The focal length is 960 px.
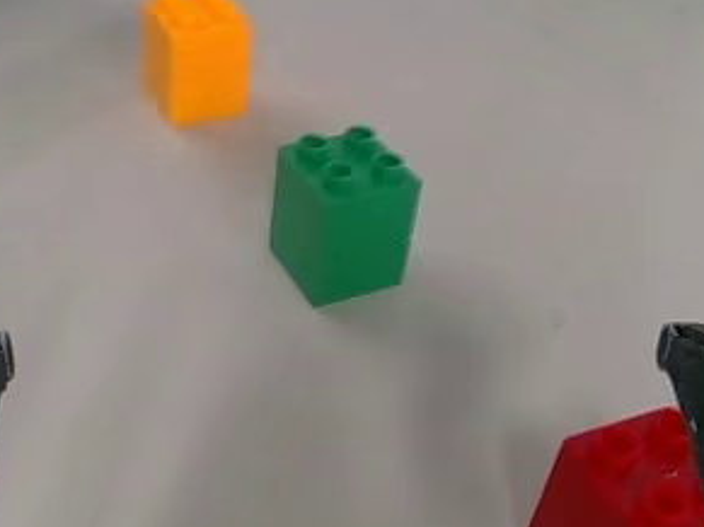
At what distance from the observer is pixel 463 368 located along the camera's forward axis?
26.9 centimetres

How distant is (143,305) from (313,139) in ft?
0.23

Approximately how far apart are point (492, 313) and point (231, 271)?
81 millimetres

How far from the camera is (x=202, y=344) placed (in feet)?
0.88

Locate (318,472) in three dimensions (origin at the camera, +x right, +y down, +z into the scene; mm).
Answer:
(-9, 52, 234)

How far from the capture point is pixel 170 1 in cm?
34.5

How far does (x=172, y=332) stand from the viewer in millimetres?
272

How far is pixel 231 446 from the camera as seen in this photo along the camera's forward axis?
0.24 m

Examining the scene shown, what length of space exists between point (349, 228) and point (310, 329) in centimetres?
3.4

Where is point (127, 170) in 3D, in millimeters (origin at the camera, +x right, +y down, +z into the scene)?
(-79, -33, 333)

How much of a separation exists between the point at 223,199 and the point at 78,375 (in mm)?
94

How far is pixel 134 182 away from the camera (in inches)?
12.91

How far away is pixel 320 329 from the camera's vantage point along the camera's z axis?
0.28 metres

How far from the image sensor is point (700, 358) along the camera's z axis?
0.10 metres

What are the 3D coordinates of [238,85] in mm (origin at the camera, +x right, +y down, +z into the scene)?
(-43, -67, 360)

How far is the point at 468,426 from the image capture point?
0.825ft

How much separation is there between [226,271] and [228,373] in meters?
0.04
